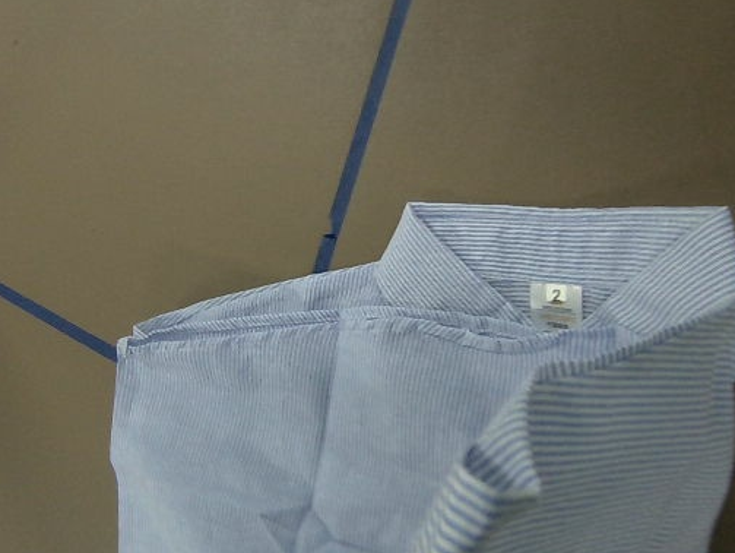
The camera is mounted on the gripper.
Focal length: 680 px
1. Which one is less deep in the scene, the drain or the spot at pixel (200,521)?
Can't see any drain.
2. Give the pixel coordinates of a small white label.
(553,293)
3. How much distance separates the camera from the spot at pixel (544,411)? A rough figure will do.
Approximately 7 in.
